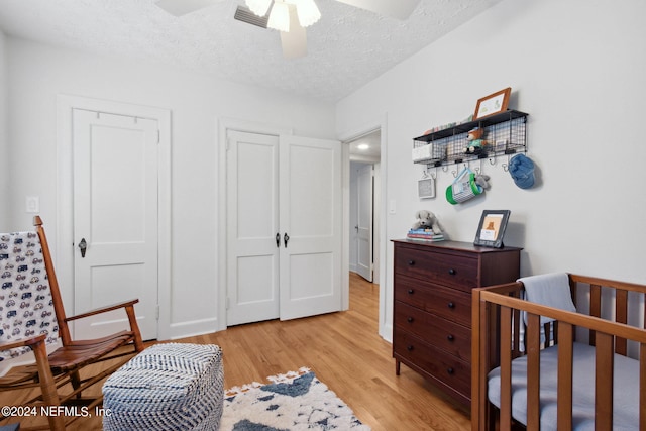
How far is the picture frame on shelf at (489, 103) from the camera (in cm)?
179.2
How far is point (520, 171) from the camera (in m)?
1.684
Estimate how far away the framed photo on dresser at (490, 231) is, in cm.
177.8
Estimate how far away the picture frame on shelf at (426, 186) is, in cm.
237.0
